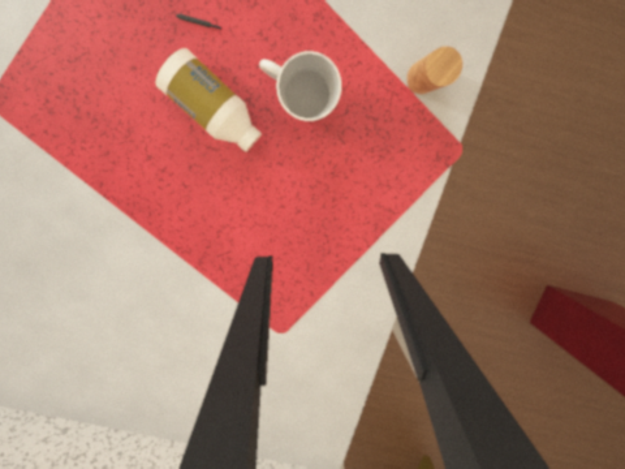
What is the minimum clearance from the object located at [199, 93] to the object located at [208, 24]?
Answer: 38 millimeters
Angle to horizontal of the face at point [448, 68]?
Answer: 0 degrees
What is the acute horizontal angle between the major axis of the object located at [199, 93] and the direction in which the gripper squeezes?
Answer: 43 degrees
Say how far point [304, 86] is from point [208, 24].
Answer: 135 millimeters
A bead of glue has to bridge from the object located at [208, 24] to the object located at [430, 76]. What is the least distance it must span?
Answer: 238 millimeters
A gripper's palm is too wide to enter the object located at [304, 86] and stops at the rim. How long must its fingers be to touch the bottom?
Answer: 69 millimeters
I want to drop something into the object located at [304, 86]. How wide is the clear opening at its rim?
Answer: 66 millimeters
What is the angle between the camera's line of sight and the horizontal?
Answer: 75 degrees
